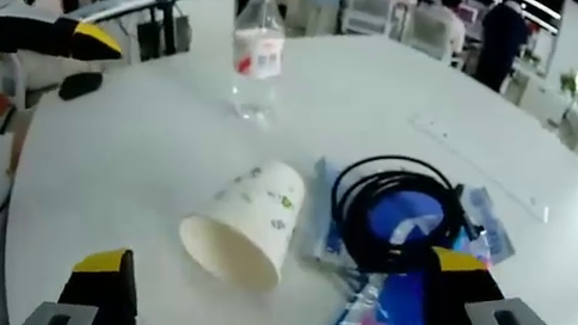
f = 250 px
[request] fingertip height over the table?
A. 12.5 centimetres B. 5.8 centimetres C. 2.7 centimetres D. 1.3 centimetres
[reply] B.
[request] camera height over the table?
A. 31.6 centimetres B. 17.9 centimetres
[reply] B.
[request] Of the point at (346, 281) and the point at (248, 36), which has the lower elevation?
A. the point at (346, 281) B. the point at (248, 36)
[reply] A.
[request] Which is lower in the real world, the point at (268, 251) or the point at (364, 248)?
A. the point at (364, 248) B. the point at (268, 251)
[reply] A.
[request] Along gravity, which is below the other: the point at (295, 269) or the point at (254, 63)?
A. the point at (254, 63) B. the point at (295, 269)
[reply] B.
